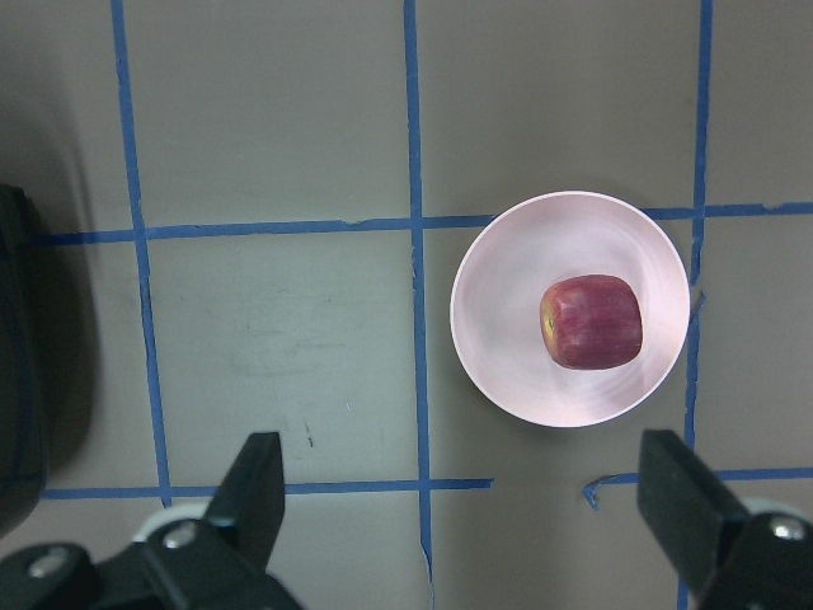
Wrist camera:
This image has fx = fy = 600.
**How much approach distance remains between the fingertips and the apple at [593, 322]?
[A] 799 millimetres
[B] 276 millimetres
[C] 561 millimetres
[D] 394 millimetres**
B

**Would you say the apple at [593, 322] is left or right of the gripper?
[A] right
[B] left**
A

